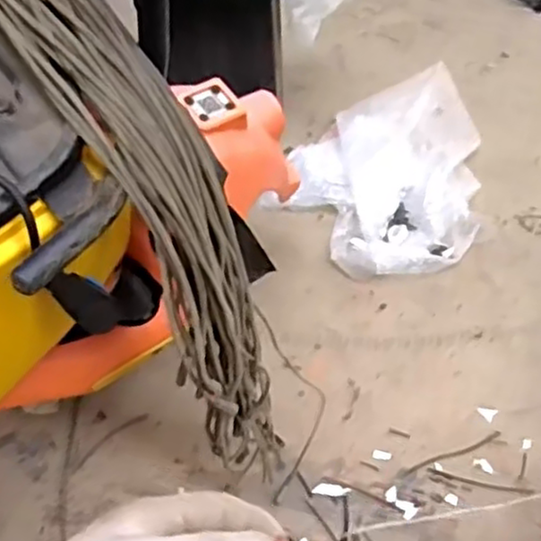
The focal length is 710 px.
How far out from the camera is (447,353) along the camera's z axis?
3.270ft

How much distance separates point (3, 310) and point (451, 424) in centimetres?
64.0

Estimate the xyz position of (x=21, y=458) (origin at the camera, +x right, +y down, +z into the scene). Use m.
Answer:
(-0.330, 0.249, 0.936)

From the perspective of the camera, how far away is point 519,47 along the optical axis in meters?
1.480

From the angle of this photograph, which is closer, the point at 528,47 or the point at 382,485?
the point at 382,485

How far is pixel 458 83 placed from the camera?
55.00 inches

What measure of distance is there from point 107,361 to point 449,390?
46.6cm

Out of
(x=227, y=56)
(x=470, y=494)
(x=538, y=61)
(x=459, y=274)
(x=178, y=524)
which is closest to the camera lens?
(x=178, y=524)

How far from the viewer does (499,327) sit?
1022 millimetres

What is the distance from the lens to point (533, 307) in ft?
3.411

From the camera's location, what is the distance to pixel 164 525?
314 mm

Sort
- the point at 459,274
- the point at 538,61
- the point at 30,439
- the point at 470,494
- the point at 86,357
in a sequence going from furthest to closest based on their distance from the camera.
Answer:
the point at 538,61
the point at 459,274
the point at 30,439
the point at 470,494
the point at 86,357

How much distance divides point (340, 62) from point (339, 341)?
2.150ft

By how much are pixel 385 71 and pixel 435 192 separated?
370mm

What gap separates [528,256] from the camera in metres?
1.108

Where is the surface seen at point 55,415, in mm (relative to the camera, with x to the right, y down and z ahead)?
(-291, 196, 957)

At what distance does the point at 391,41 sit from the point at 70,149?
1189mm

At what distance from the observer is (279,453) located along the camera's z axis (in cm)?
86.9

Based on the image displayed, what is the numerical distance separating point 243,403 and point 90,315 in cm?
23.5

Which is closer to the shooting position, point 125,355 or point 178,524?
point 178,524

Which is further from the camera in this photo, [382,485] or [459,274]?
[459,274]

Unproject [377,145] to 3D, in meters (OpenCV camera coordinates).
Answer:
(0.185, -0.214, 1.244)

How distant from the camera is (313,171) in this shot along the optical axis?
1205 millimetres
